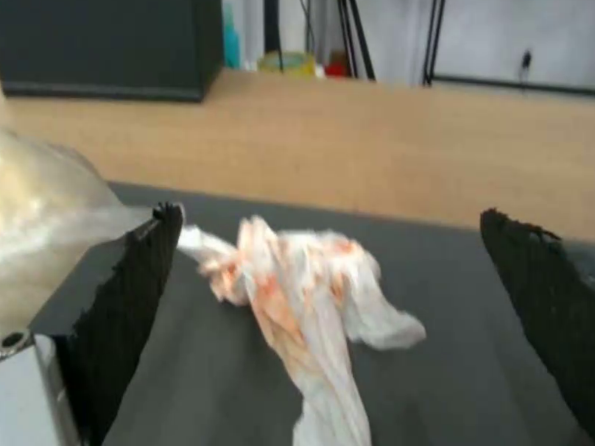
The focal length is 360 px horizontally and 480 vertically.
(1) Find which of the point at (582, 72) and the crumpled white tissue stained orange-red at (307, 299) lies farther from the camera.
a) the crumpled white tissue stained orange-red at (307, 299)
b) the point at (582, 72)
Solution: b
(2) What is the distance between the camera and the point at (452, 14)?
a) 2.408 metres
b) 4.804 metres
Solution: a
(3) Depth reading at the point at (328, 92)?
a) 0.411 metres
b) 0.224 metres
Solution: a
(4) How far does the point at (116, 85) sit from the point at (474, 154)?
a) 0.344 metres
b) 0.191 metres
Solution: a
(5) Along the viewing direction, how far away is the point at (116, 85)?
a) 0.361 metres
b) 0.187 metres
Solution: a
